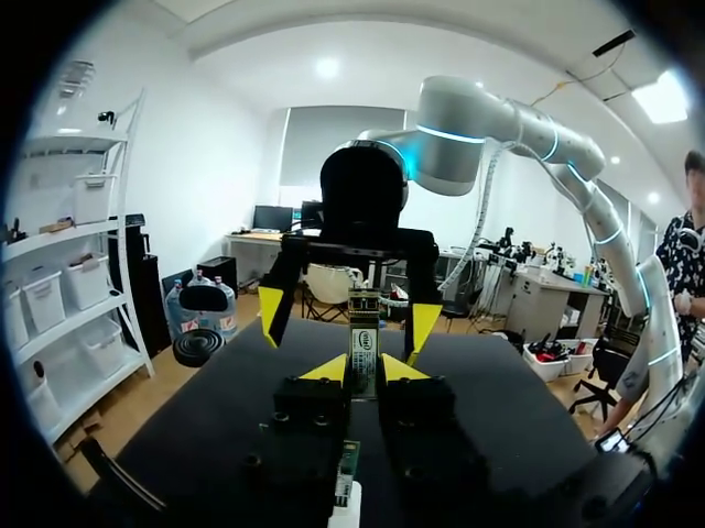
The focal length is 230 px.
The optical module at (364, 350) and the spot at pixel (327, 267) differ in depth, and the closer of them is the optical module at (364, 350).
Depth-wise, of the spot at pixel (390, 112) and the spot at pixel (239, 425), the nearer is the spot at pixel (239, 425).
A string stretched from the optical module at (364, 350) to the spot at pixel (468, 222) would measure 3.1 m.
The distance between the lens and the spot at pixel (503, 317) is 2.5 m.
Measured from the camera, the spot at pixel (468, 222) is 2.8 m away.
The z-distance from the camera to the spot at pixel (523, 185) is 2.5 m.
